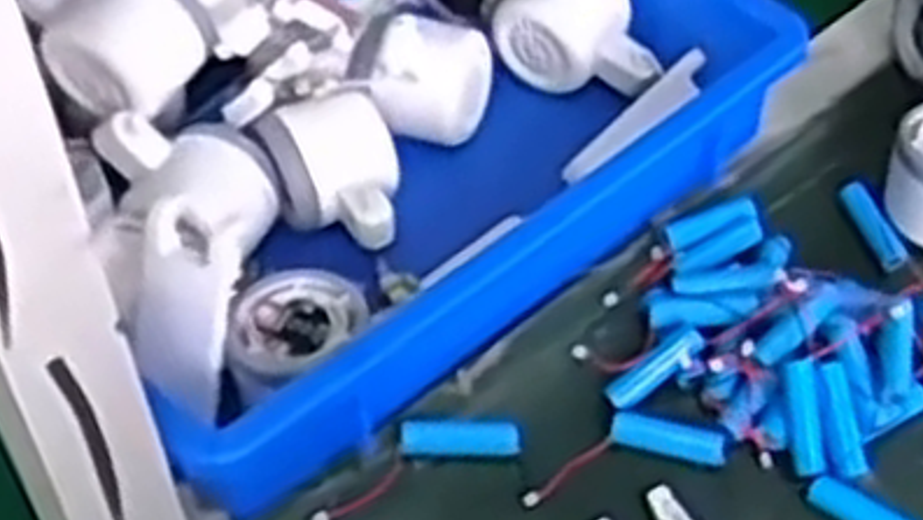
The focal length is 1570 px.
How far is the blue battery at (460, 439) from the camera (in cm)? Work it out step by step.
Opposite edges: (398, 438), (522, 440)
Real size ≈ 5.2 cm
Size in the image = √((522 − 398)² + (440 − 438)²) = 124 px
Distance from the camera = focal length × real size ÷ size in the image = 1570 × 5.2 ÷ 124 = 65.8 cm
